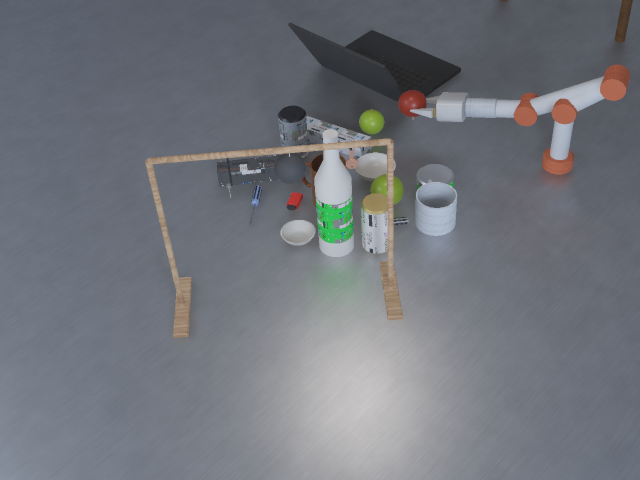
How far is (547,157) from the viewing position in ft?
6.894

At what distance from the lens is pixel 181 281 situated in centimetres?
190.8

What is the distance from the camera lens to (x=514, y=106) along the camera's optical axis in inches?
81.71

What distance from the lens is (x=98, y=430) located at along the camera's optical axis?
1.659 meters

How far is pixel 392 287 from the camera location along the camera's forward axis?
6.086 ft

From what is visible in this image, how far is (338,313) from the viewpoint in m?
1.834

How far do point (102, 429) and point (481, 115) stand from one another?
43.22 inches

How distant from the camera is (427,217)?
195.3cm

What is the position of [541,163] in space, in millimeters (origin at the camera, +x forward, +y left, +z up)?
(2141, -523, 181)

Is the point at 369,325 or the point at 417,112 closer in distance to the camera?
the point at 369,325

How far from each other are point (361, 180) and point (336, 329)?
18.21 inches

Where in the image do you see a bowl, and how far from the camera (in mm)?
[298,232], 2009 mm

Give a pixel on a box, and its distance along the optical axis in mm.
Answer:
(248,170), 2122 mm

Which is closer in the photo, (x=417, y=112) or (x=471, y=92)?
(x=417, y=112)

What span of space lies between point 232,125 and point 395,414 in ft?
3.206

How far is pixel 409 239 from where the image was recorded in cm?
197.9

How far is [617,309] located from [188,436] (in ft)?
2.857

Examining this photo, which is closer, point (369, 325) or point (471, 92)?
point (369, 325)

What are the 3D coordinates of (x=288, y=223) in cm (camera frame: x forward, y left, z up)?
(200.5, 7.0, 3.6)
